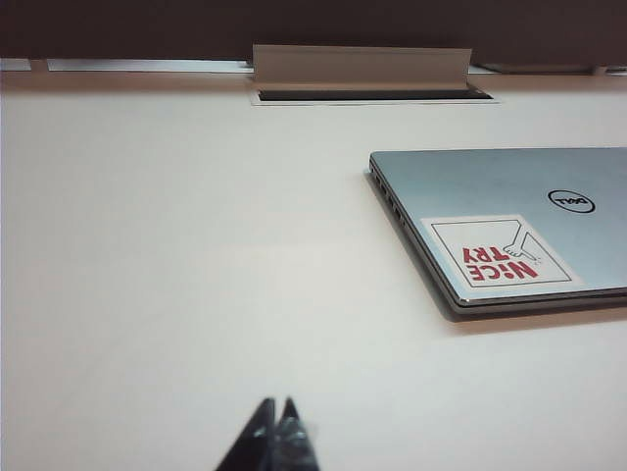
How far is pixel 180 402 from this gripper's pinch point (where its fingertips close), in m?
0.17

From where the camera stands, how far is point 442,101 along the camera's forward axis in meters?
0.70

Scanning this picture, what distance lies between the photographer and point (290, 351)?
0.28 meters

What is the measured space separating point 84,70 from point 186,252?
1.783 ft

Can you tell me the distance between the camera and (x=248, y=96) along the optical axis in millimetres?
669

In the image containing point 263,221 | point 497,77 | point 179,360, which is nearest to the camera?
point 179,360

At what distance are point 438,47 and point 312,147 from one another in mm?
401

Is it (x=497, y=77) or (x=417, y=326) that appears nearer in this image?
(x=417, y=326)

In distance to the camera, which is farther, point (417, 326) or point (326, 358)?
point (417, 326)

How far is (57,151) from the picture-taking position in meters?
0.48

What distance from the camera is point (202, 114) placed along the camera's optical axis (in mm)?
596

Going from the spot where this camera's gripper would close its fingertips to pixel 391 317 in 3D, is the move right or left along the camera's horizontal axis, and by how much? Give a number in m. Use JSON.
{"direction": "right", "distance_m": 0.057}

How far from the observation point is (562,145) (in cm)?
58.0

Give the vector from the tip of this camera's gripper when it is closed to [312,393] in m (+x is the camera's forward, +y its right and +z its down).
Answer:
(0.156, 0.004, 0.050)

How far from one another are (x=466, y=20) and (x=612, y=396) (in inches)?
26.99

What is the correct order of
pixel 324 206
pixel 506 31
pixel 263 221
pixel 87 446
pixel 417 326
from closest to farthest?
pixel 87 446 → pixel 417 326 → pixel 263 221 → pixel 324 206 → pixel 506 31

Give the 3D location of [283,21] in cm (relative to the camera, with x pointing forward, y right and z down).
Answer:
(71.1, -6.1, -34.3)

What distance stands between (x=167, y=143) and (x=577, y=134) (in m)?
0.54

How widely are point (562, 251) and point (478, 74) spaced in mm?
612

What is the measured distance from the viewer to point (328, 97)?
2.257 ft

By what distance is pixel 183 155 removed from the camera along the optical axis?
19.32 inches

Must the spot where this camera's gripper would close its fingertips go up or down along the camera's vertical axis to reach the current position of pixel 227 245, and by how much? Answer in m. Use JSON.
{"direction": "up", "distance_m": 0.031}

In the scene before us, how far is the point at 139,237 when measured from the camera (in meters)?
0.36

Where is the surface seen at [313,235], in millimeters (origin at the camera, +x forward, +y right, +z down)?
(380, -7, -1)

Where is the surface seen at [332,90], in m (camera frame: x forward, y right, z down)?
(0.717, 0.017, -0.235)

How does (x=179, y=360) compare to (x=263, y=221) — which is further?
(x=263, y=221)

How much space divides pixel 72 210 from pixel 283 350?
24.2 centimetres
